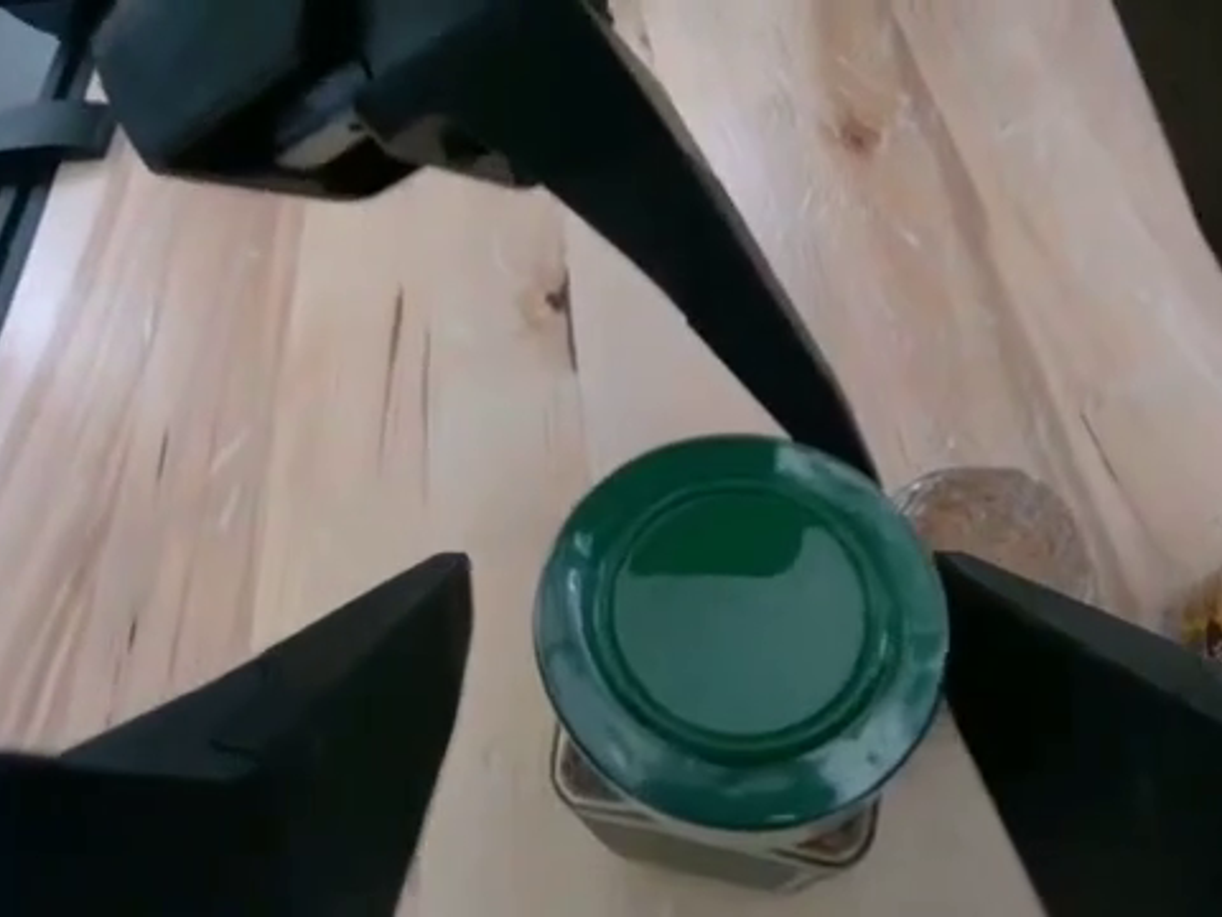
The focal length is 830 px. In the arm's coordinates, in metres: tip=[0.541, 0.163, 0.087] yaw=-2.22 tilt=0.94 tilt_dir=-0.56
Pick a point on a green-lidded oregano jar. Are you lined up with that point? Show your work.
Green-lidded oregano jar: at (739, 638)
Going straight down, the gripper lands at: (709, 599)
Error right in the picture ≈ 0.003 m
Error up in the picture ≈ -0.012 m
Picture right, in the arm's axes = (cos(yaw), sin(yaw)) = (cos(-2.22), sin(-2.22)) = (-0.605, -0.797)
Picture up, in the arm's axes = (-sin(yaw), cos(yaw)) = (0.797, -0.605)
Move = error right * picture right + error up * picture up = 0.003 * (-0.605, -0.797) + (-0.012) * (0.797, -0.605) = (-0.011, 0.005) m
New position = tip + move = (0.541, 0.163) + (-0.011, 0.005) = (0.530, 0.168) m
Distance to move = sqrt((-0.011)^2 + 0.005^2) = 0.012 m
Lined up (within 0.02 m)? 0.012 < 0.02, so yes
